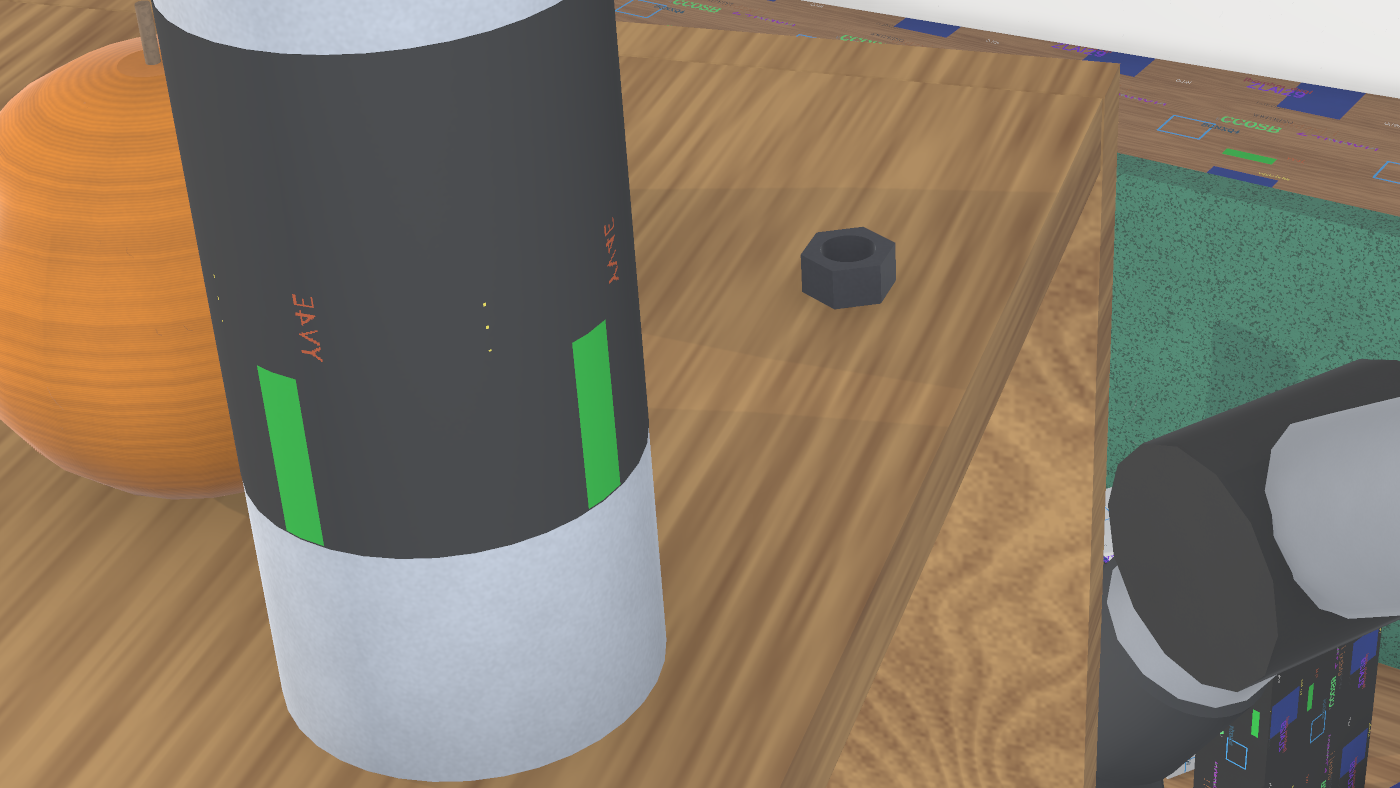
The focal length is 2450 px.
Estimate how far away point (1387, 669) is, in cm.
128.7
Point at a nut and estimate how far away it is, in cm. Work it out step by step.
Location: (848, 267)
Opposite edges: (801, 271), (895, 265)
Apparent size = sqrt((895 - 801)**2 + (271 - 265)**2) = 94 px
Actual size ~ 1.8 cm
Distance = focal length * actual size / apparent size = 2450 * 1.8 / 94 = 46.9 cm
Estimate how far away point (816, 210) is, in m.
0.502
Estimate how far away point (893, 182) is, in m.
0.511
